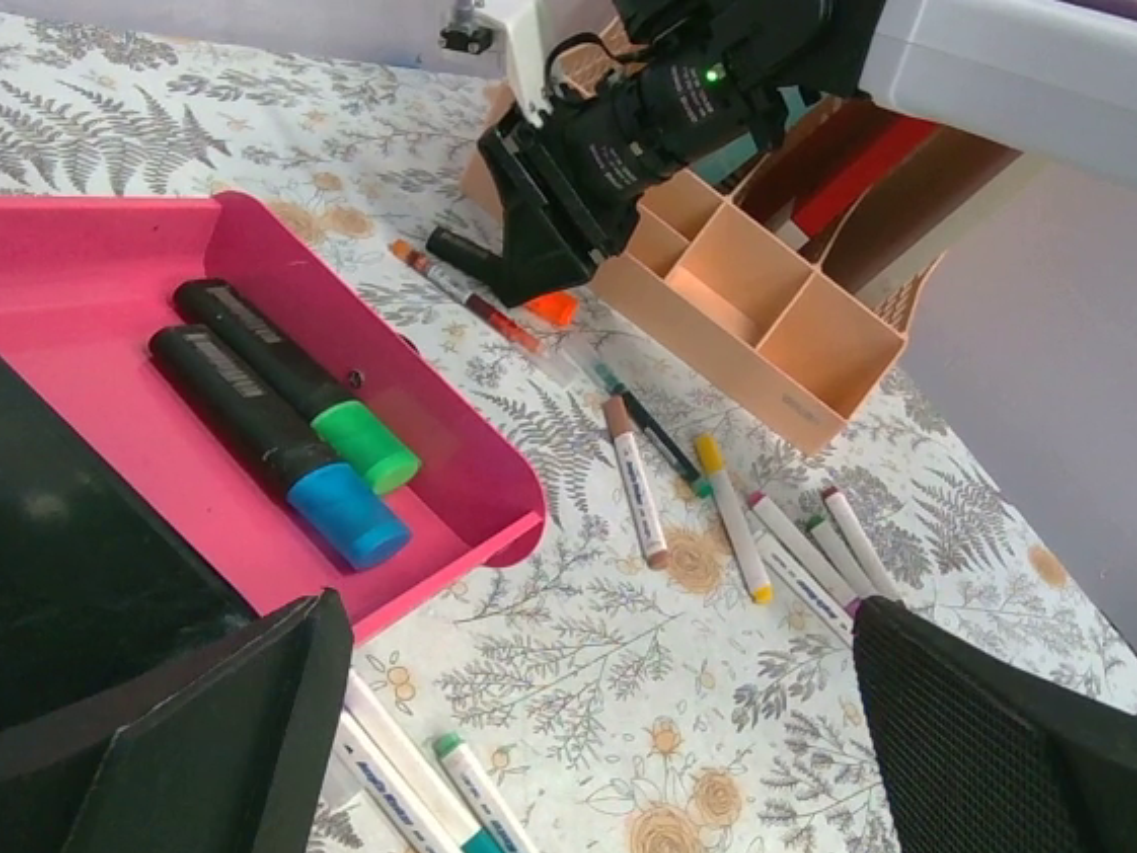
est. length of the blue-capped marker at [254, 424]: 107 mm
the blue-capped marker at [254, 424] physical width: 22 mm
